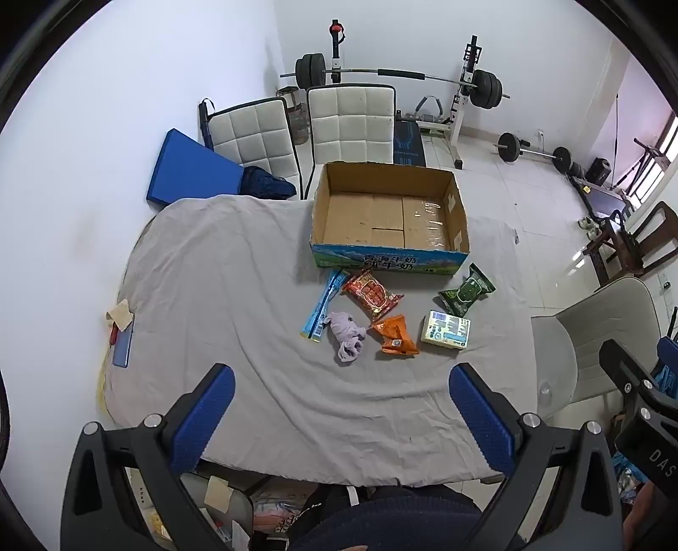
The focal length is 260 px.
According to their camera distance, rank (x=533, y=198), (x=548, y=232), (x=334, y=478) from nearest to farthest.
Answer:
(x=334, y=478) → (x=548, y=232) → (x=533, y=198)

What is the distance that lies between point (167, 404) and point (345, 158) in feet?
4.02

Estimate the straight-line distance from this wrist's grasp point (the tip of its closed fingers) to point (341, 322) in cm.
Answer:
39.4

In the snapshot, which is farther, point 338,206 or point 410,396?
point 338,206

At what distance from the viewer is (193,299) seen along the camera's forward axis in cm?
57.0

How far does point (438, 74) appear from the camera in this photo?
4.735 feet

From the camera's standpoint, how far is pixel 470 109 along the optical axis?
171.7cm

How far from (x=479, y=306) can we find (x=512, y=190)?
5.725ft

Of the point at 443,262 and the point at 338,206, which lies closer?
the point at 443,262

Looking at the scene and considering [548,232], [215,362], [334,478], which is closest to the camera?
[334,478]

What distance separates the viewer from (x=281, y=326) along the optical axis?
1.766ft

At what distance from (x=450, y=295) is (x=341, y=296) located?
238 mm

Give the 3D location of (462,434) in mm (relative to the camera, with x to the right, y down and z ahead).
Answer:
(243, 291, 419)

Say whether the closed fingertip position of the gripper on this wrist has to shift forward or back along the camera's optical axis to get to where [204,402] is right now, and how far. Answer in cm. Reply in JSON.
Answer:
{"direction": "back", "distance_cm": 4.5}

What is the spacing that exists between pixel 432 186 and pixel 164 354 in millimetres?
799

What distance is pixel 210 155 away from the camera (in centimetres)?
85.5

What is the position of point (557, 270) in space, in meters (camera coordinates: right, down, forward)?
(1.491, -0.126, 1.335)

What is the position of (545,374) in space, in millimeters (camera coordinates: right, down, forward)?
(748, 316, 697)

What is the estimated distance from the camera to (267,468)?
40.5 cm

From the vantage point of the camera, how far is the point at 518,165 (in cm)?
180.6

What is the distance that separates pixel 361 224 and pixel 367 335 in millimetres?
279

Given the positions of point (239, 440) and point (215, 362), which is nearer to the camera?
point (239, 440)

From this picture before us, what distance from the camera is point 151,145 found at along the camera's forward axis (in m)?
0.61

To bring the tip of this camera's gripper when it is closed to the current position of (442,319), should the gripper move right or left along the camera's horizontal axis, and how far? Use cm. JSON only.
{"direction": "right", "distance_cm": 20.2}

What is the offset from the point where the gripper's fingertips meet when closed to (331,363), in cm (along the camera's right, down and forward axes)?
(-1.9, 11.3, 36.9)

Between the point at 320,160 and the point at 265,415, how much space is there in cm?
113.7

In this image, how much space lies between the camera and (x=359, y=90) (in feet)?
2.86
